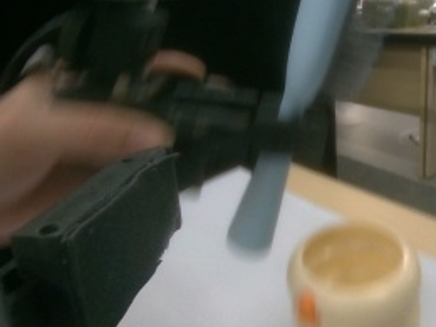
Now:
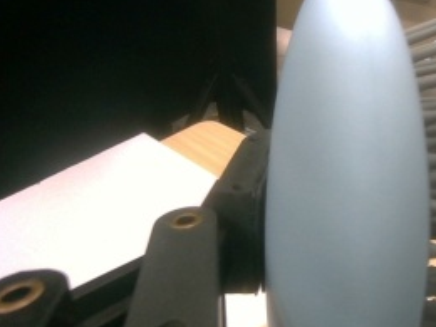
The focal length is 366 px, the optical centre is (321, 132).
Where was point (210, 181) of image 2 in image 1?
[288, 195]
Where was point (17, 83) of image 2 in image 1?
hidden
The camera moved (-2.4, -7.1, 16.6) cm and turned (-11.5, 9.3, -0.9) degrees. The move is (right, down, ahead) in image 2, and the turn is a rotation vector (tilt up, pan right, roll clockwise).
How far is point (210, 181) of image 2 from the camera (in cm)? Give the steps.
Match in image 1: (288, 195)
Lens distortion: small
Without the rotation = (288, 195) rotated by (11.5, -9.3, 0.9) degrees = (227, 120)
Parallax in y = 120 - 181 = -61 px
Pixels from centre = 120 - 132 = -12 px
Depth = (focal length * move down - pixels from centre * move ahead) / parallax = (366 * (-7.1) - (-12) * 16.6) / (-61) = (-2598.6 - (-199.2)) / (-61) = -2399.4 / (-61) = 39.3 cm
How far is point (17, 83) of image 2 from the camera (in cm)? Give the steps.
Match in image 1: hidden, so can't triangulate
Estimated depth ~ 104.3 cm
